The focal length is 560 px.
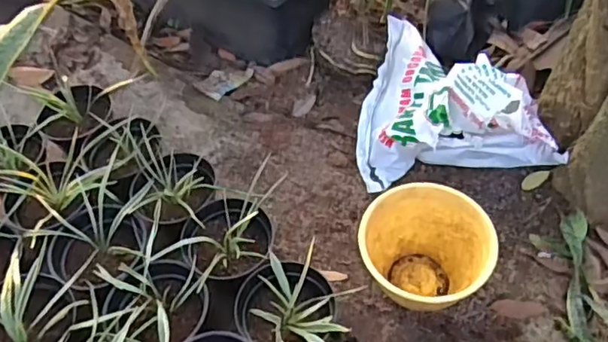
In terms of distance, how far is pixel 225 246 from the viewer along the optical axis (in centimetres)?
79.9

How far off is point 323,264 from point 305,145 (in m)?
0.248

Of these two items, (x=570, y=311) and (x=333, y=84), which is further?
(x=333, y=84)

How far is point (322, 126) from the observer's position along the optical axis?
1.057m

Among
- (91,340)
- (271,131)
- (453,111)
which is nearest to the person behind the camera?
(91,340)

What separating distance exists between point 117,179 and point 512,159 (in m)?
0.615

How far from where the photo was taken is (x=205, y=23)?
4.046 feet

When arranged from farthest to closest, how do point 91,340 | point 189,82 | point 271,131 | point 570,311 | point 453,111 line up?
point 189,82 → point 271,131 → point 453,111 → point 570,311 → point 91,340

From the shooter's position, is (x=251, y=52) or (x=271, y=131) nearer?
(x=271, y=131)

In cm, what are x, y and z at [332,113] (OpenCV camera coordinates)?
(5.6, -11.1, 108.3)

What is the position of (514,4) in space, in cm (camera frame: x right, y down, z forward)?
(41.0, -32.3, 109.6)

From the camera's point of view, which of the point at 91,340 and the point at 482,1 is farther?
the point at 482,1

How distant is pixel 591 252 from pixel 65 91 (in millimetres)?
900

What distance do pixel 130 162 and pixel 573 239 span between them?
2.278ft

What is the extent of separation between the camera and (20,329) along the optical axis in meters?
0.736

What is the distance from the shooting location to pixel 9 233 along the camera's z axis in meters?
0.828

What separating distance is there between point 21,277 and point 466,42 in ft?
2.846

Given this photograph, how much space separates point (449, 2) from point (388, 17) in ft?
0.528

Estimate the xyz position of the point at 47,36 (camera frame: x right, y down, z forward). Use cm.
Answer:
(-58.1, -30.4, 127.5)

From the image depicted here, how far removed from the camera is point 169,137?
104.8 cm

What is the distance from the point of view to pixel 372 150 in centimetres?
97.7

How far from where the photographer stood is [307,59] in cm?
116.4

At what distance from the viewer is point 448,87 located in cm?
90.2
